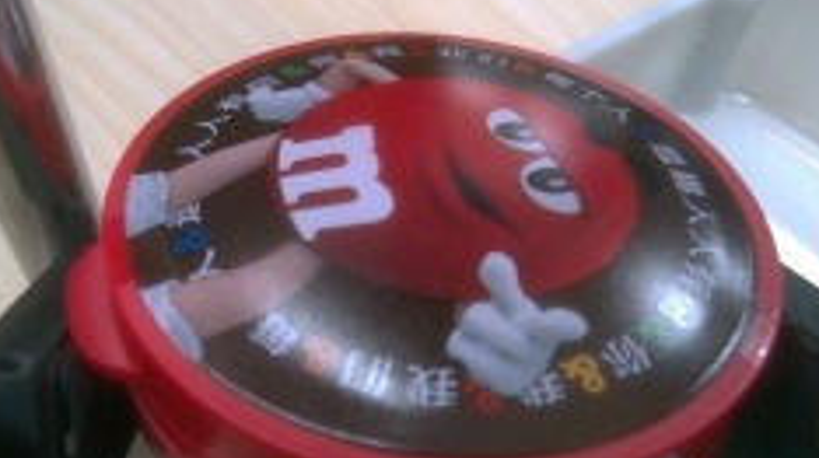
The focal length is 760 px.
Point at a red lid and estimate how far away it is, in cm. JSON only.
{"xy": [425, 284], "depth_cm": 6.8}
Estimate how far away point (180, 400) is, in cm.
6.3
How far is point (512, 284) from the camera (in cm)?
6.9
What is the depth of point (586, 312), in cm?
6.8
